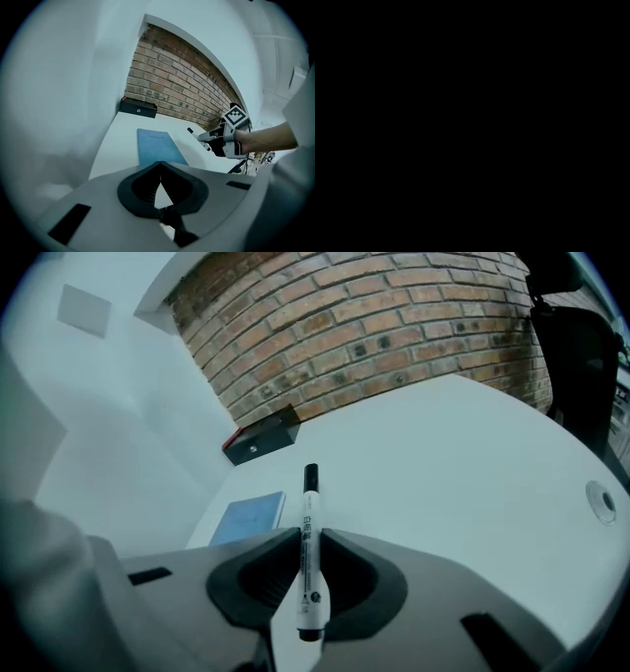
Tell me the distance from the camera to the brick wall seen at (172, 93). Use inches. Leave out the unit.

24.6

Which object lies further away from the lens, the point at (100, 130) or the point at (183, 131)?

point at (183, 131)

Quick one: the point at (127, 99) or the point at (187, 91), which is farther out from the camera?

point at (187, 91)

